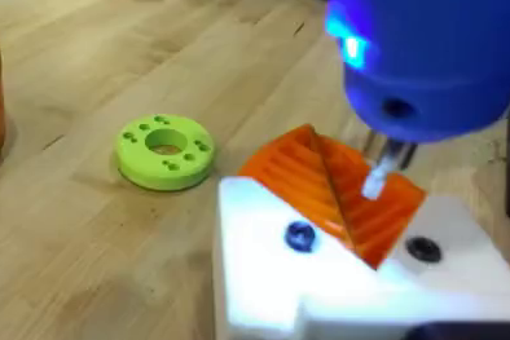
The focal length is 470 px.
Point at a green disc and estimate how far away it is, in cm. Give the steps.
Position in the image: (165, 146)
Edge pixels: (115, 152), (214, 152)
Size in pixels = 214 - 115 = 99 px
Real size: about 8.5 cm
Depth = focal length * real size / size in pixels = 470 * 8.5 / 99 = 40.4 cm
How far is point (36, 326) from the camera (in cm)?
29.7
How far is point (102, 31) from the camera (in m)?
0.634
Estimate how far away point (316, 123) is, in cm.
49.8
